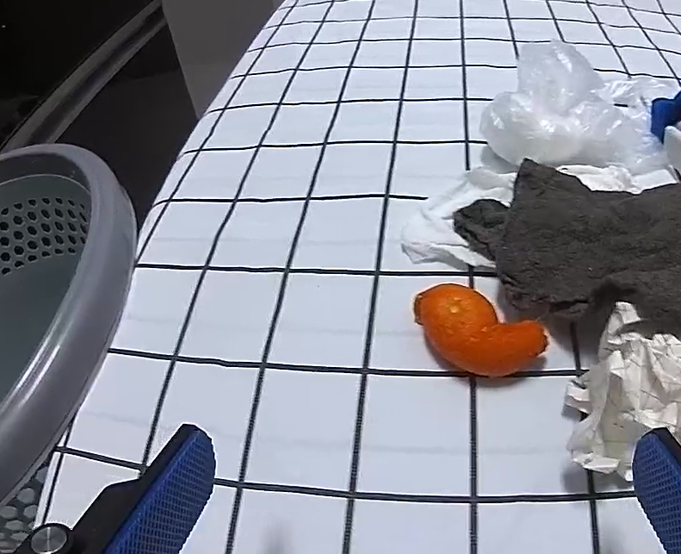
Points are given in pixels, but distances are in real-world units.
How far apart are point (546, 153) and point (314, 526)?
0.628 feet

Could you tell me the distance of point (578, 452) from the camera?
0.14 metres

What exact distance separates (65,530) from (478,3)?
1.515 ft

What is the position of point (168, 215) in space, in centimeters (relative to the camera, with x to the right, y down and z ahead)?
(-9.0, -3.1, 26.4)

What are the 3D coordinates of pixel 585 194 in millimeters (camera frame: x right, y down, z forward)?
(101, -35, 200)

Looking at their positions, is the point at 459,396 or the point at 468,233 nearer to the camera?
the point at 459,396

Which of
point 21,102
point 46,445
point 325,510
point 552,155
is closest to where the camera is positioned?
point 325,510

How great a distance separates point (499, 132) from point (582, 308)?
0.10 m

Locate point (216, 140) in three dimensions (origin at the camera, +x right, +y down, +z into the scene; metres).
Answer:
(-0.077, -0.081, 0.307)

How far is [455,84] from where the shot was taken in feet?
1.03

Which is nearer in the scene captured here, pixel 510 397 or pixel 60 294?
pixel 510 397

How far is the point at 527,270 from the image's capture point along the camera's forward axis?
189mm

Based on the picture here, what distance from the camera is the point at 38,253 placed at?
35.9 cm

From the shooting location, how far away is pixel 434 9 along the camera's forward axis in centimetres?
40.4

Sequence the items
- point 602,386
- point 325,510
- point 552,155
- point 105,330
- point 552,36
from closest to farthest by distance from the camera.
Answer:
point 602,386 → point 325,510 → point 105,330 → point 552,155 → point 552,36

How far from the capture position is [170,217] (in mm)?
262

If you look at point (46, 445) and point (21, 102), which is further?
point (21, 102)

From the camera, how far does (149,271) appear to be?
0.24 metres

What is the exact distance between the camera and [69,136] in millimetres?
591

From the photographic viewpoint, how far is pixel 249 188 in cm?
27.0

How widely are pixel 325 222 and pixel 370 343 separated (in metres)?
0.07

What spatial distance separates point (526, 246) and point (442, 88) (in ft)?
0.53
